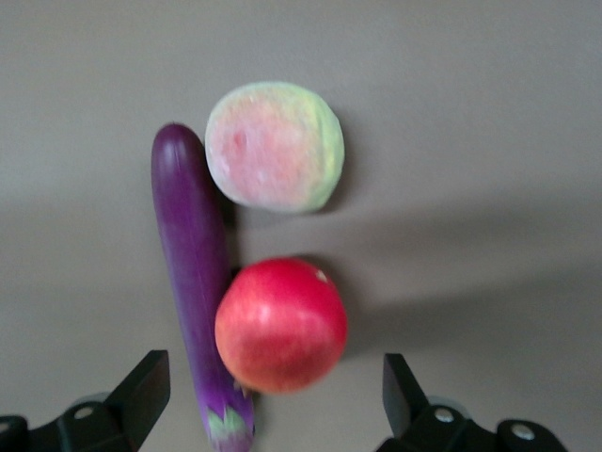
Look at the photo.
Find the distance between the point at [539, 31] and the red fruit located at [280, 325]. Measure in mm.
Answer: 220 millimeters
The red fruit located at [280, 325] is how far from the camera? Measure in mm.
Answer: 181 millimeters
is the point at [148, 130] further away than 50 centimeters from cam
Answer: nope
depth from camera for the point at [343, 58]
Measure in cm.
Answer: 22.9 centimeters
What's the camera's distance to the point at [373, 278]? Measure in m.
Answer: 0.245 meters
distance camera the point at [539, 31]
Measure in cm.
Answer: 20.7 centimeters
